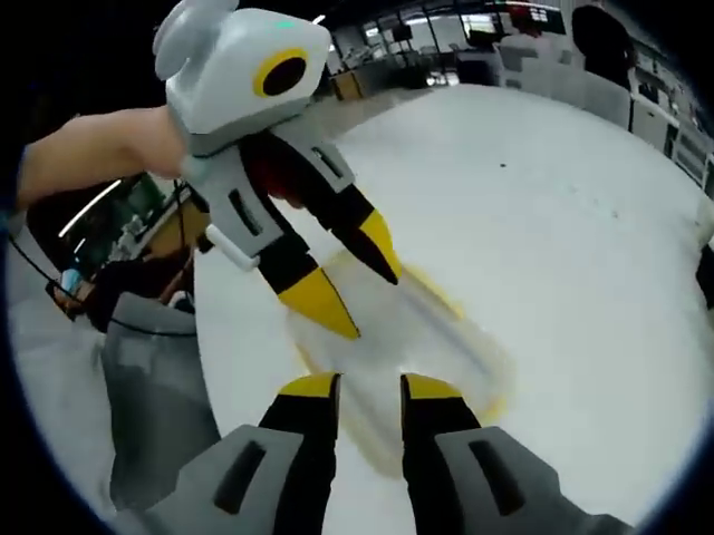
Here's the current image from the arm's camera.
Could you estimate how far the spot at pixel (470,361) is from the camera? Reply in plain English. Estimated at 18.4 centimetres.
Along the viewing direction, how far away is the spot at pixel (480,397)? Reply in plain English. Maybe 16.2 centimetres.
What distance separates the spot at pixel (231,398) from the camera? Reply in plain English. I'd estimate 23.6 centimetres.
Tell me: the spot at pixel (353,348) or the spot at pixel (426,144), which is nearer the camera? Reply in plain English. The spot at pixel (353,348).
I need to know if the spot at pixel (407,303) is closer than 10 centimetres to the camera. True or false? False
